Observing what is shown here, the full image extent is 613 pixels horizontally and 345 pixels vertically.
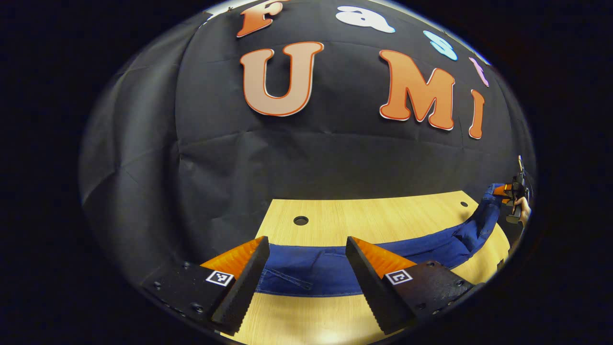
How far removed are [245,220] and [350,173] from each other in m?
0.531

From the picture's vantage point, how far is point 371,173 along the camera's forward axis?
1.918 ft

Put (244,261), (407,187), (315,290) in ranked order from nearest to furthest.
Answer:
(244,261) → (315,290) → (407,187)

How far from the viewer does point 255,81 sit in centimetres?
44.5

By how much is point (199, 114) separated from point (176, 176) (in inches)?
11.07

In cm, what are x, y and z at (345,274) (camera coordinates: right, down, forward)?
(10.2, 29.2, 31.3)

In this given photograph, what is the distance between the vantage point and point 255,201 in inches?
26.51

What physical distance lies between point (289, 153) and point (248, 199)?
305 millimetres

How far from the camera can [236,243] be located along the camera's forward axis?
626 millimetres

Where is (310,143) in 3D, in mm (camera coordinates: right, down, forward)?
(17, -133, 550)

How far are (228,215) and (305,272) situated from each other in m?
0.463

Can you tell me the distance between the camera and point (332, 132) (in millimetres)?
515

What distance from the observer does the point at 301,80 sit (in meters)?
0.385

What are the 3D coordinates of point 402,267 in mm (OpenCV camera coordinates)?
(68, 74, 74)

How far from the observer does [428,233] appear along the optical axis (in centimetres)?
41.2

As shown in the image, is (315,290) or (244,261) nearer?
(244,261)

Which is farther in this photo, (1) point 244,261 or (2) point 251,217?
(2) point 251,217

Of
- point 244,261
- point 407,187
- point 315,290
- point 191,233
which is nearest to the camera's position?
point 244,261

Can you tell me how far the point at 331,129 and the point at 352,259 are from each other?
47.6 cm

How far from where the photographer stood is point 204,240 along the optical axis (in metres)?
0.530

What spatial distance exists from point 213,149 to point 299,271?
57.0cm

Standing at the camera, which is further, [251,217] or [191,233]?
[251,217]

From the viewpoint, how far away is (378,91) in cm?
39.4
